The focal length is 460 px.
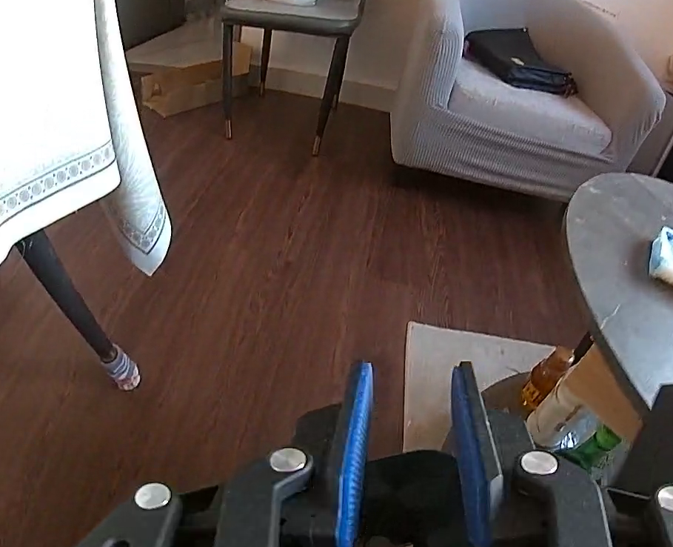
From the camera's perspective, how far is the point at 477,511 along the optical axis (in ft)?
0.24

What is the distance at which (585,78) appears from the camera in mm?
1171

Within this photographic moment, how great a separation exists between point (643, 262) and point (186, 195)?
109.6 cm

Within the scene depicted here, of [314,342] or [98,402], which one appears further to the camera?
[314,342]

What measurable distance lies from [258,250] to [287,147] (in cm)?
50.6

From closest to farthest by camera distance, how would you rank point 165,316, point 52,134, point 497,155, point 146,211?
point 52,134 → point 146,211 → point 165,316 → point 497,155

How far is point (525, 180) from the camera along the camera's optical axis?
1.18 m

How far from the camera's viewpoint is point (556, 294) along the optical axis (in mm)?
1063

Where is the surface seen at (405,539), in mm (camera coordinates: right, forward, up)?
(84, 570, -382)

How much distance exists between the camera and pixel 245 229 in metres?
1.10

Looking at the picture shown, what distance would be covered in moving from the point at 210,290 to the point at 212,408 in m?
0.28

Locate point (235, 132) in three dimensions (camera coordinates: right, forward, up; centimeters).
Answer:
(-34.5, 144.4, 46.1)

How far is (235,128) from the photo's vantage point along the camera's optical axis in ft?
4.80

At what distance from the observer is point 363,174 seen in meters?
1.35

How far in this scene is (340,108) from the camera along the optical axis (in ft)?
5.55

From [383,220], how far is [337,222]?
123 mm

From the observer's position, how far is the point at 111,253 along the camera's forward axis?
975 millimetres

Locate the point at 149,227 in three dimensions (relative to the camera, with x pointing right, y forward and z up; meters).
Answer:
(-0.227, 0.514, 0.052)

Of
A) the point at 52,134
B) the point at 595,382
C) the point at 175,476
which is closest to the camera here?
the point at 52,134

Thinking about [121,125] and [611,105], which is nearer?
[121,125]

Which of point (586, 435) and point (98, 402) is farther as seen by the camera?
point (98, 402)

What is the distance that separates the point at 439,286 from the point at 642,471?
3.035 ft

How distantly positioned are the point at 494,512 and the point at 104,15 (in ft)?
1.54
